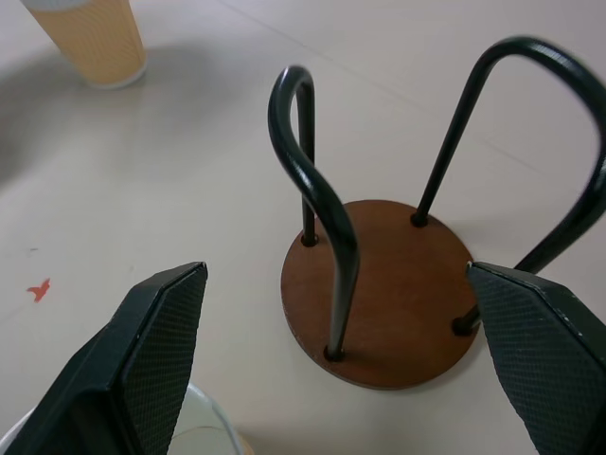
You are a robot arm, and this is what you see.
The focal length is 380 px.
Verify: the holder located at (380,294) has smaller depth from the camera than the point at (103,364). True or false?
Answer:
false
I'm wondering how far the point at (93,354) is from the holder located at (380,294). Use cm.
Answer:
Roughly 15.8 cm.
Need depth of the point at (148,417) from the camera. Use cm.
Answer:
6.4 cm or so.
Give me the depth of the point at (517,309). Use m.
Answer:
Depth: 0.080 m.
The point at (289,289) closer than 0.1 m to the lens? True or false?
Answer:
false
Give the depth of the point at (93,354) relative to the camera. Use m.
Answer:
It's about 0.061 m away.
